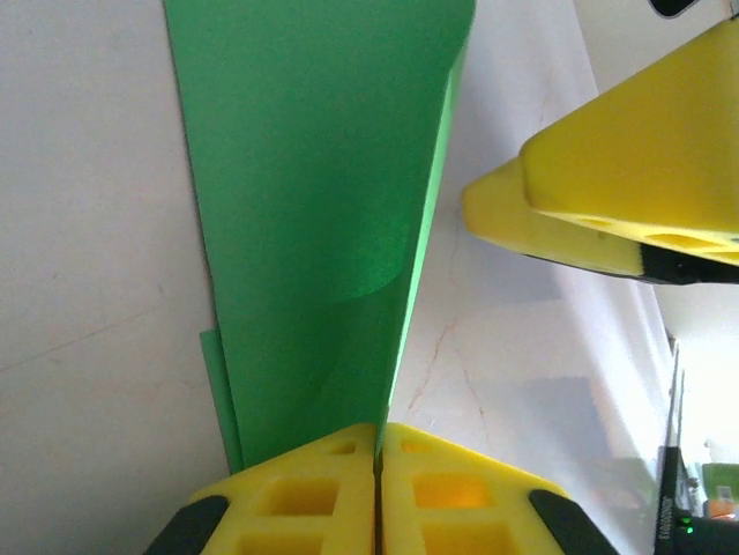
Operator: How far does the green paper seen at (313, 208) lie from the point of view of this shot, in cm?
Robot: roughly 11.8 centimetres
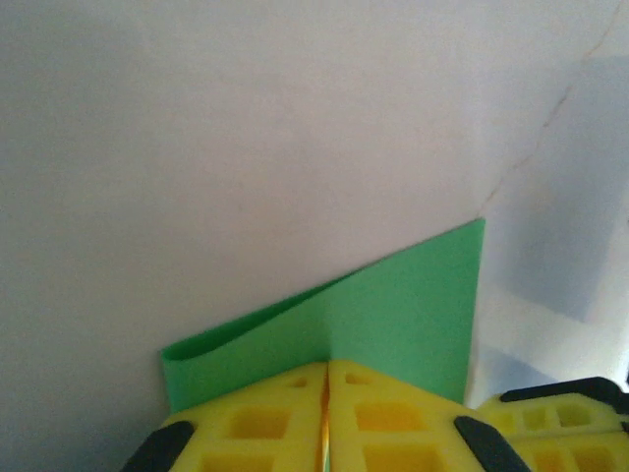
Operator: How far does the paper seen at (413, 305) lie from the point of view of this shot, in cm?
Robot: roughly 10.6 centimetres
